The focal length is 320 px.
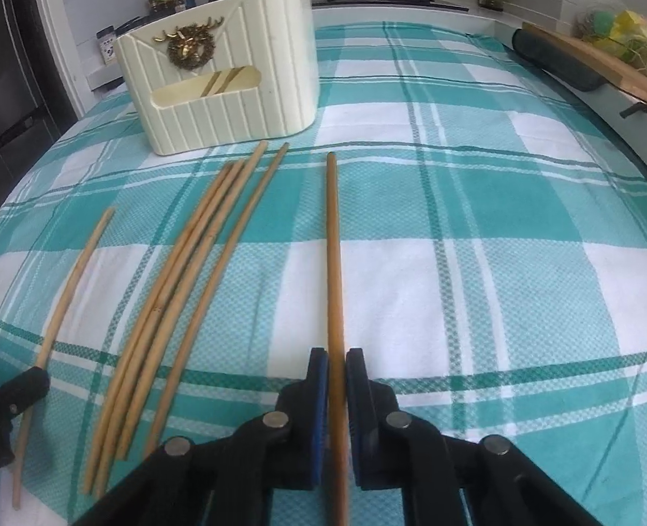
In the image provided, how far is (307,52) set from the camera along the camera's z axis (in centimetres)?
21.1

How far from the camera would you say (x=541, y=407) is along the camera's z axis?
99 millimetres

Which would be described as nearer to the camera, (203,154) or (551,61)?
(203,154)

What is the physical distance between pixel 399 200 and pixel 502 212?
0.212 ft

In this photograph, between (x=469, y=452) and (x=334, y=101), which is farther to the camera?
(x=334, y=101)

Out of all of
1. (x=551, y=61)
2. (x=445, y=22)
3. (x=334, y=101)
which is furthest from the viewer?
(x=445, y=22)

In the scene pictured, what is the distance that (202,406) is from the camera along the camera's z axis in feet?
0.385

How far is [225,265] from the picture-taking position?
164 millimetres

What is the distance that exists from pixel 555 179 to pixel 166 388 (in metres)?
0.278

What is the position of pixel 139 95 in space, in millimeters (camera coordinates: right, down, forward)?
(-154, -140, 205)

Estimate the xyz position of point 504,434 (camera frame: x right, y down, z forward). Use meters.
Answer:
(0.070, 0.066, 0.096)

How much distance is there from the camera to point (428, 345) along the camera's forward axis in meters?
0.126

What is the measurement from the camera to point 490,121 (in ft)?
0.789

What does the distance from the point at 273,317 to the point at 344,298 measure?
3.4 centimetres

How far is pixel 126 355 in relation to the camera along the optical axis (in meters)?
0.131

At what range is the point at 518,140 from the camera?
220mm

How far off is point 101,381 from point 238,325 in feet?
0.269

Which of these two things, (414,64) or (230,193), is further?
(414,64)

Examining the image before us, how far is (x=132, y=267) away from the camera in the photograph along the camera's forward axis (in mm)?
172

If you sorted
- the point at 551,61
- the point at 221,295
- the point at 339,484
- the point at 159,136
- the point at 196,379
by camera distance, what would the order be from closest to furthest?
the point at 339,484 < the point at 196,379 < the point at 221,295 < the point at 159,136 < the point at 551,61

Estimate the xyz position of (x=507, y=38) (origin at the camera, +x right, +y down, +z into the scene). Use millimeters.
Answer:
(353, -446, 427)

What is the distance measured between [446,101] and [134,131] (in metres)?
0.355

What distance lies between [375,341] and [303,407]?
0.189ft
